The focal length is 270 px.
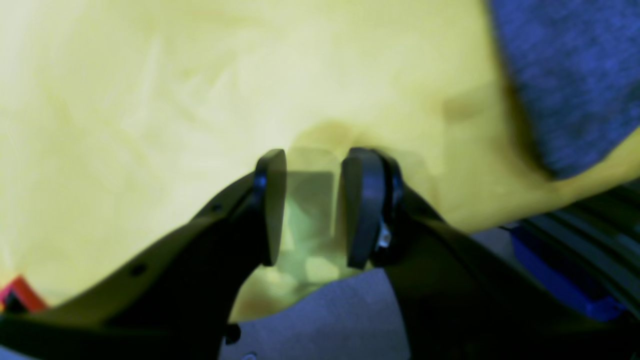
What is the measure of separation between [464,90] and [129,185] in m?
0.156

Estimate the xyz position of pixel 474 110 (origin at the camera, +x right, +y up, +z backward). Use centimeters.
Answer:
(5.9, 2.9, -10.8)

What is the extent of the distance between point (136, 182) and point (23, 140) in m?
0.056

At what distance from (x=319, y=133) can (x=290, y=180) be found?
2.5 centimetres

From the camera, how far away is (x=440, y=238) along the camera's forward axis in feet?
0.229

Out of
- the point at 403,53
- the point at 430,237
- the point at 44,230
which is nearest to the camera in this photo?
the point at 430,237

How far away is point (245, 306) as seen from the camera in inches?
5.98

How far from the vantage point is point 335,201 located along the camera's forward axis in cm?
12.6

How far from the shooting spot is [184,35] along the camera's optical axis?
10.6cm

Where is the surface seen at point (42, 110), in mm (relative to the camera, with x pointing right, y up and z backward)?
(-127, 33, -120)

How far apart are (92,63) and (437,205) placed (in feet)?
0.526

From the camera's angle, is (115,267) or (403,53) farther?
(115,267)

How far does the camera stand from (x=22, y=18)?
10.7 cm

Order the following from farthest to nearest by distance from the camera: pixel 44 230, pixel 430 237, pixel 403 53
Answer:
1. pixel 44 230
2. pixel 403 53
3. pixel 430 237

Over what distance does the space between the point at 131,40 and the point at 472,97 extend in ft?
0.451

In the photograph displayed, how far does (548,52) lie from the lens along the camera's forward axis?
94 mm

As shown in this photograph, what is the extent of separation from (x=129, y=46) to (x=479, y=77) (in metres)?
0.139

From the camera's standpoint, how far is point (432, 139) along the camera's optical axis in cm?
11.3

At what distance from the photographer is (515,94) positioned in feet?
0.342

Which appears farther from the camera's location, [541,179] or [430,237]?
[541,179]

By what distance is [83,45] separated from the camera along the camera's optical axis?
110mm

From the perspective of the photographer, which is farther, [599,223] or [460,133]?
[599,223]

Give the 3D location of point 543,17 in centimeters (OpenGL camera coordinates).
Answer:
(7.4, 5.6, -9.1)
